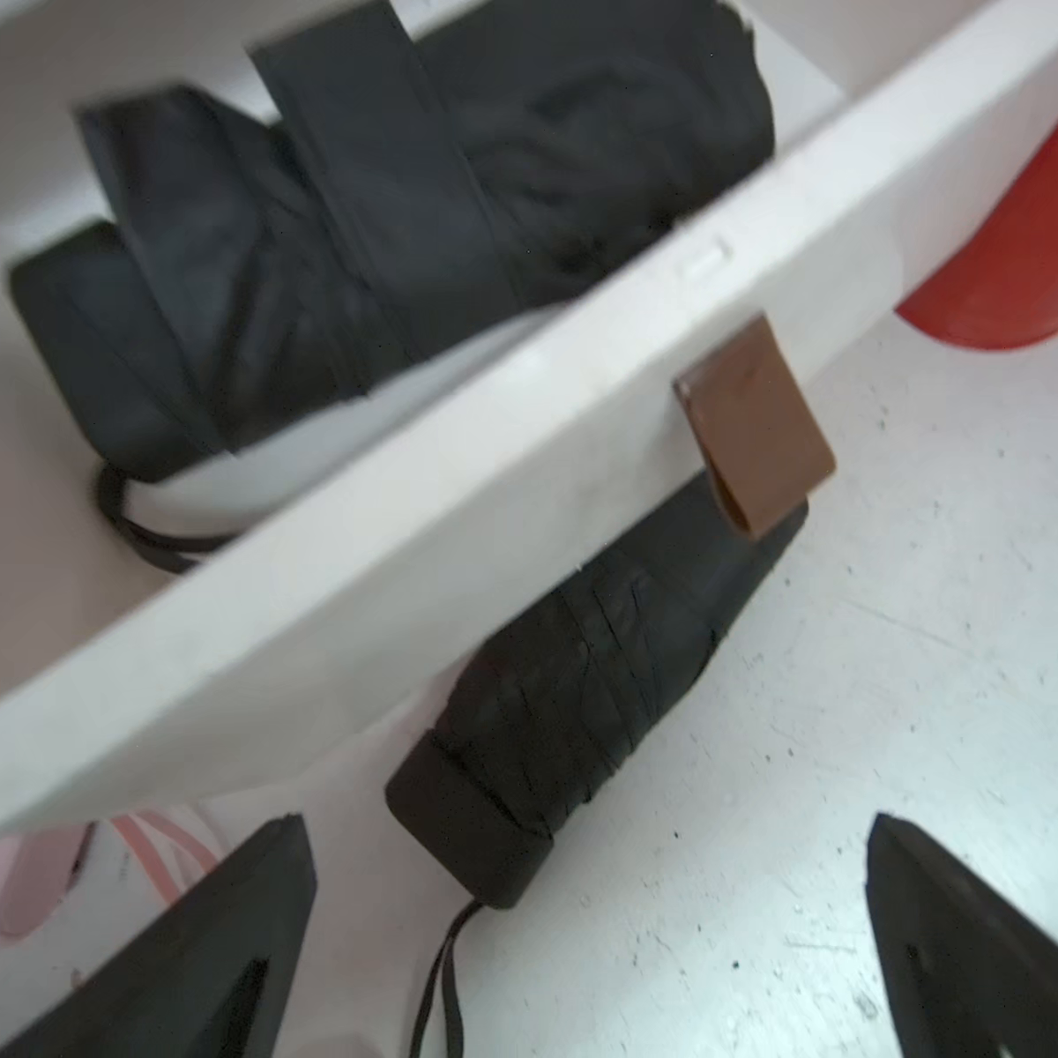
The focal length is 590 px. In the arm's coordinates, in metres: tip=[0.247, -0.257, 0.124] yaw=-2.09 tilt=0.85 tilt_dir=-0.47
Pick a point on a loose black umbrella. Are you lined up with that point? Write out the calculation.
Loose black umbrella: pixel (576, 677)
Where the gripper would land if lowered straight down: (604, 812)
Gap right in the picture ≈ -0.007 m
Gap up in the picture ≈ 0.037 m
Picture right, in the arm's axes = (cos(yaw), sin(yaw)) = (cos(-2.09), sin(-2.09)) = (-0.496, -0.868)
Picture up, in the arm's axes = (-sin(yaw), cos(yaw)) = (0.868, -0.496)
Move = gap right · picture right + gap up · picture up = -0.007 · (-0.496, -0.868) + 0.037 · (0.868, -0.496) = (0.036, -0.012) m
Target = tip + move = (0.247, -0.257) + (0.036, -0.012) = (0.283, -0.269) m
Length of the move = √(0.036² + (-0.012)²) = 0.038 m
Lined up (within 0.02 m)? 0.038 ≥ 0.02, so no
